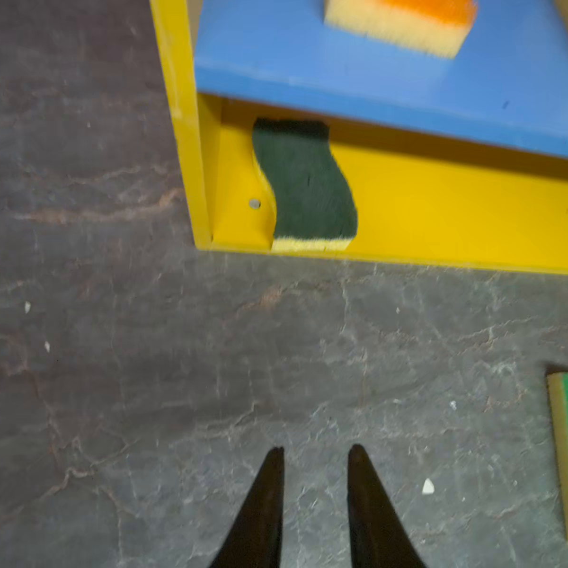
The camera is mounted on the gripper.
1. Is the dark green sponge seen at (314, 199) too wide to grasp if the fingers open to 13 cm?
No
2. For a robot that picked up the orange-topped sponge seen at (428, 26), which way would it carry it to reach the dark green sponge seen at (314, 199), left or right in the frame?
Left
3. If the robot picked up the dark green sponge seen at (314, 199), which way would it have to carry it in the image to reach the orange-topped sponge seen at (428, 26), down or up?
Up
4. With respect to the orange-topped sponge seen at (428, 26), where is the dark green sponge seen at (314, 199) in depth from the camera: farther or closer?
Farther
